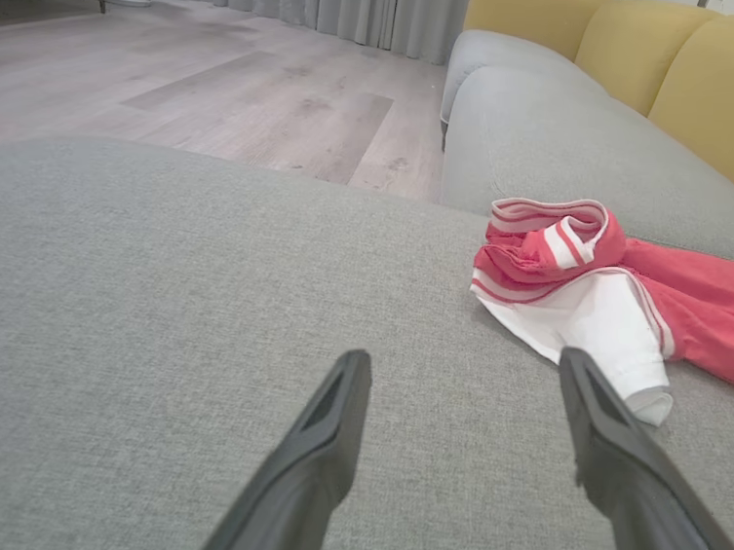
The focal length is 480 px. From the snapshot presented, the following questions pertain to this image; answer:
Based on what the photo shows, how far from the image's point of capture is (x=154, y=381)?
0.21 metres

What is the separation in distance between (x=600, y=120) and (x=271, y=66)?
5.948ft

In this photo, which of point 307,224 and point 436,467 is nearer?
point 436,467

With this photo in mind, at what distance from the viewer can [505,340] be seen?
25.3cm

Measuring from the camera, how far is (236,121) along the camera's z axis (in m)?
1.66

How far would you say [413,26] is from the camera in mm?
3415

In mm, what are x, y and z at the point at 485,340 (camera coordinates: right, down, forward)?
(64, 35, 251)

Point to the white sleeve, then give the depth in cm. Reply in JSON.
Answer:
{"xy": [609, 330], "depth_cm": 22.5}

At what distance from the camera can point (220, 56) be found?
2.34 m

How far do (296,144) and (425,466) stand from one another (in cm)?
149.5

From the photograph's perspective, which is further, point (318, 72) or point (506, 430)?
point (318, 72)

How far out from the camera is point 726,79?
1051mm

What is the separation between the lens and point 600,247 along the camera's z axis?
26.3cm

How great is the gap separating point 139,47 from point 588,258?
2419 millimetres

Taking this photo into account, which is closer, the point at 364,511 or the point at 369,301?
the point at 364,511

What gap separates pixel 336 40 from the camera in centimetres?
339.9

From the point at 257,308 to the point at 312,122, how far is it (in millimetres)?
1643

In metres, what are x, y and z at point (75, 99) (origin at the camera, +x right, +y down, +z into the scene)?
(-0.829, -0.502, 1.584)
